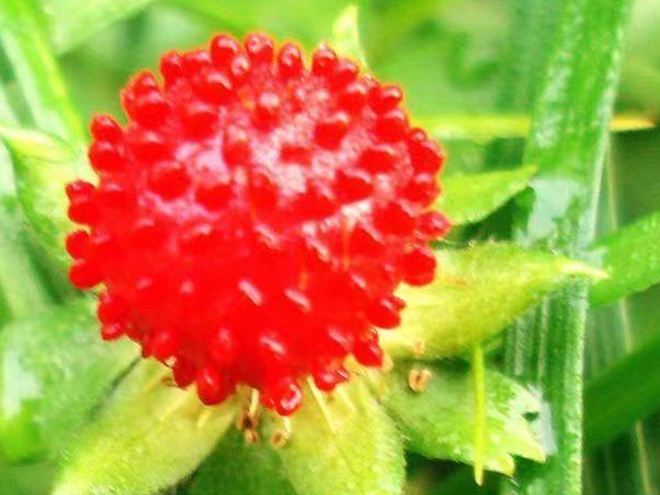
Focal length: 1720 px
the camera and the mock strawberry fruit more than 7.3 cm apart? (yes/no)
no
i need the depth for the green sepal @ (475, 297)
5.5 cm
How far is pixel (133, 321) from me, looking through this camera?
5.4 cm
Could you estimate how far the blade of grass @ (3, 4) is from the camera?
6.7 cm
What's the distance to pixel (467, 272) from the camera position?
5.6 cm
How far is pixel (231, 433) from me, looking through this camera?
5.8 cm
